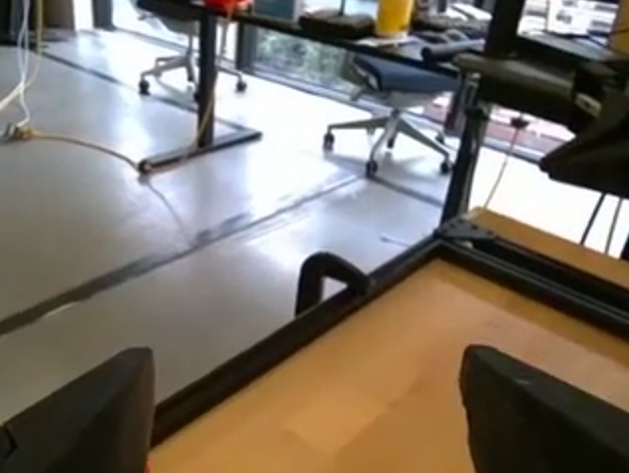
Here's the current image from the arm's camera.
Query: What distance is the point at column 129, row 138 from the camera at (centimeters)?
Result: I'd estimate 297.5 cm.
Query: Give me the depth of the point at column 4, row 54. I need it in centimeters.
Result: About 387.8 cm.
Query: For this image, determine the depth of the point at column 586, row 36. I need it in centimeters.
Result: Approximately 118.1 cm.
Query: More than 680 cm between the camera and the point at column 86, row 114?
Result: no
